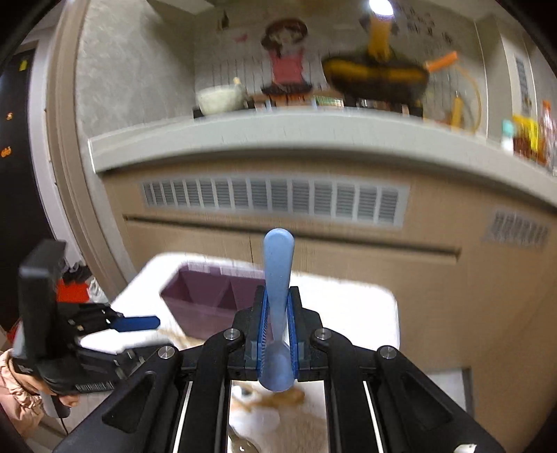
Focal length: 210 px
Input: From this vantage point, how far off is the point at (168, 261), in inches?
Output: about 20.2 in
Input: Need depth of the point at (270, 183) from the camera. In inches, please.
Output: about 14.3 in
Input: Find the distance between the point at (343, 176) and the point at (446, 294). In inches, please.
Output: about 14.2 in
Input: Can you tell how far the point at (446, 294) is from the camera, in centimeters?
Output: about 36.1 cm
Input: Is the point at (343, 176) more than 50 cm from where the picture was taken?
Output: no
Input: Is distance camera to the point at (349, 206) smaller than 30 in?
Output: yes
